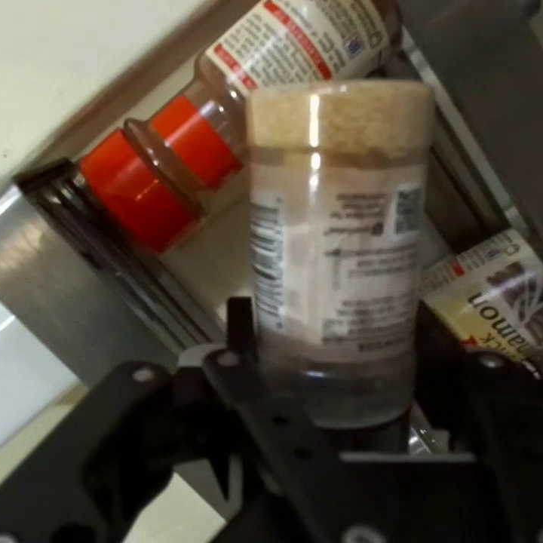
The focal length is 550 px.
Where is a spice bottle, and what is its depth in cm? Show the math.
Pixel: (340, 134)
Endpoints: (340, 83), (340, 427)
Span in the image = 427 − 83 = 344 px
Actual span ≈ 8.0 cm
Depth = focal length × actual span ÷ span in the image = 550 × 8.0 ÷ 344 = 12.8 cm
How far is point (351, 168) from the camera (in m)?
0.119
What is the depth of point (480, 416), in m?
0.097
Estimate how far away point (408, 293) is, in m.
0.134
